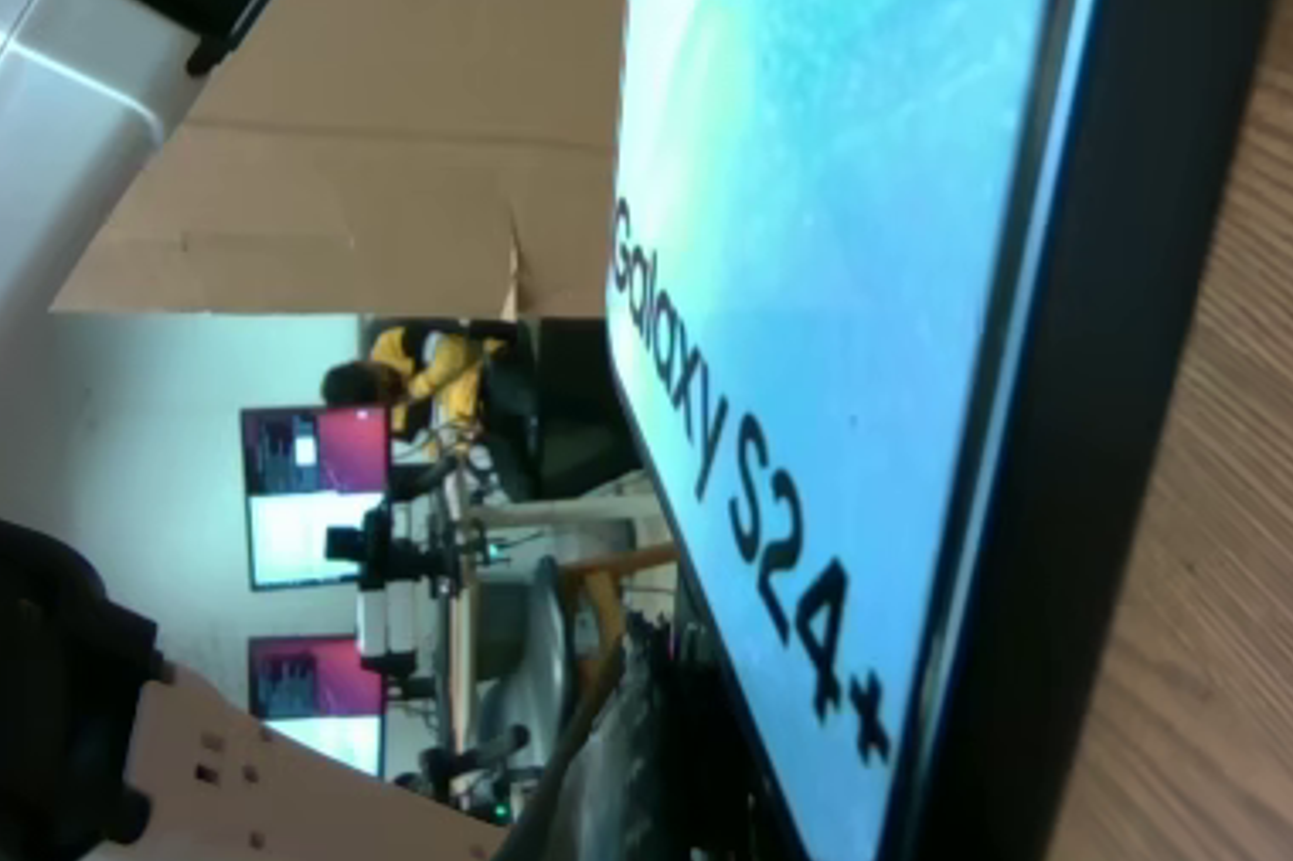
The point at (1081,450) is 19.9 centimetres above the table.
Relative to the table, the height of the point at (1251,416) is 0.0 centimetres.
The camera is 22.5 centimetres above the table.
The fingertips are 19.2 centimetres off the table.
